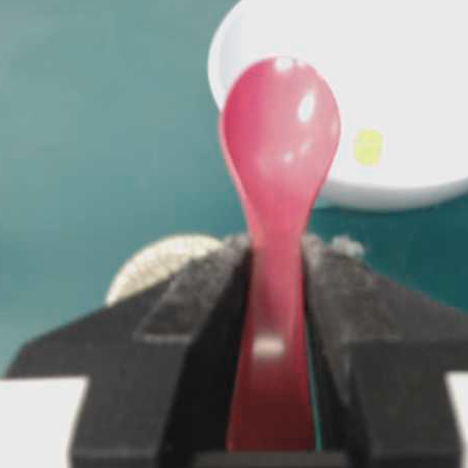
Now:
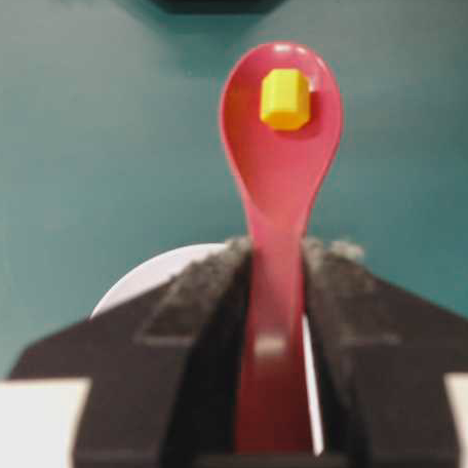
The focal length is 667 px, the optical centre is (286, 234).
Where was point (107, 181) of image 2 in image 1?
out of view
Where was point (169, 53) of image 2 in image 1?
out of view
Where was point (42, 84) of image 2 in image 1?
out of view
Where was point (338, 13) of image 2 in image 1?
out of view
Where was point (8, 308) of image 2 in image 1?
[129, 73]
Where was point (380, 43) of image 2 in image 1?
out of view
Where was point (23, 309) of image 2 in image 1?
[145, 74]
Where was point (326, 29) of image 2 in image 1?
out of view
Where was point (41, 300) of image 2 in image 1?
[165, 66]
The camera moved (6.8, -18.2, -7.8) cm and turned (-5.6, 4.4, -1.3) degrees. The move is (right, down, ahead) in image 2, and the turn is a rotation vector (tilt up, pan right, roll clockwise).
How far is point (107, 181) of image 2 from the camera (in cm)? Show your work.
In image 1: out of view, so can't triangulate
Depth by eye ≈ 50.4 cm
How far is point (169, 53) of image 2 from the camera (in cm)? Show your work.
In image 1: out of view, so can't triangulate
Depth by eye ≈ 57.7 cm
